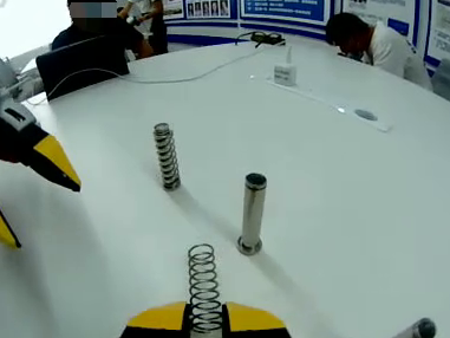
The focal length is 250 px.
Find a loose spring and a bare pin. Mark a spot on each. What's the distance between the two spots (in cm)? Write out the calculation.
Loose spring: pixel (203, 286), depth ≈ 14.2 cm
Bare pin: pixel (250, 212), depth ≈ 13.6 cm
Difference across the image ≈ 5.3 cm
Depth difference = 14.2 - 13.6 = 0.6 cm
Distance = sqrt(difference across the image^2 + depth difference^2) = sqrt(5.3^2 + 0.6^2) = 5.3 cm
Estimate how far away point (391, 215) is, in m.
0.172
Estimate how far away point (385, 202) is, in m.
0.185
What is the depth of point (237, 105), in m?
0.353
